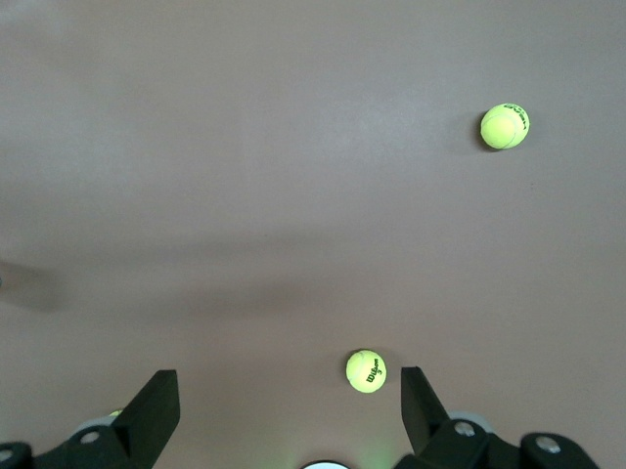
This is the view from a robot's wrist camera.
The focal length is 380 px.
Is the camera closer to point (138, 46) than to point (246, 374)?
yes
Give the depth of point (295, 317) relative to the camera. Tell me briefly.
Close to 676 millimetres.
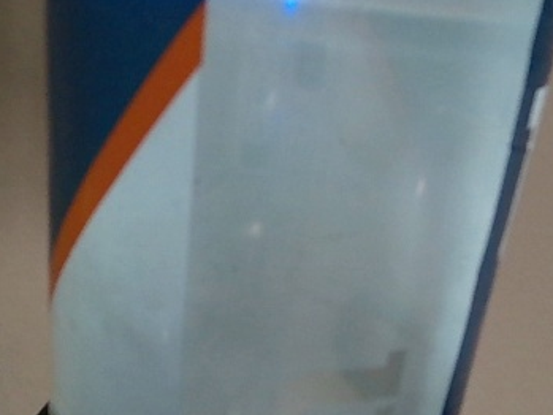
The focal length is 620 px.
Is the camera closer to point (216, 181) than to point (534, 366)?
yes
Give the depth of point (209, 89) relative to the camera. Tell me briefly.
Close to 87 millimetres.
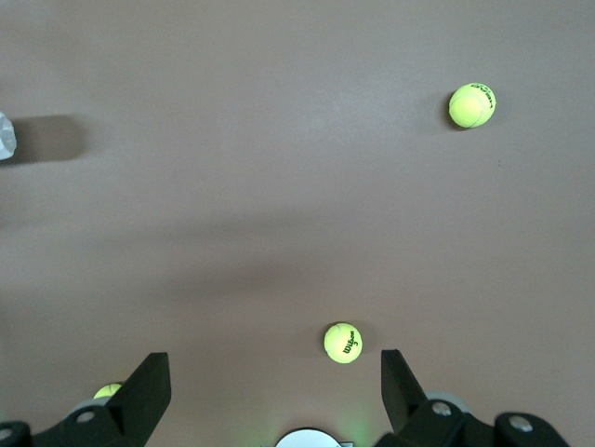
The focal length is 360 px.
Is the camera closer to point (145, 48) than to point (443, 396)?
yes
Give the depth of point (231, 221) relative to the camera. Tell me briefly.
Close to 651 millimetres.
